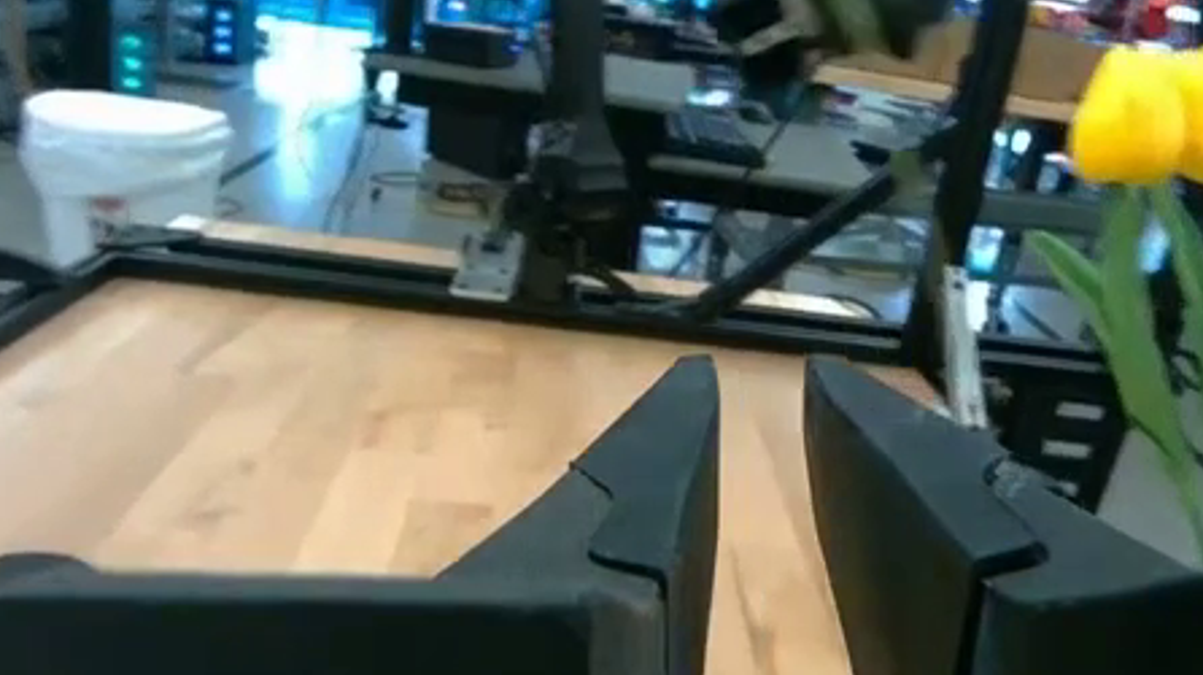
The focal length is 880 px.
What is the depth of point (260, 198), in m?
3.577
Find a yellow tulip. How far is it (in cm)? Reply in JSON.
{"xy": [1126, 128], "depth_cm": 27.9}
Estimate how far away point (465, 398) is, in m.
0.660
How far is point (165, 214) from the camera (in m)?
2.315
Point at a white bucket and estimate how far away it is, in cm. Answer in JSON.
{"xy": [120, 152], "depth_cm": 219.4}
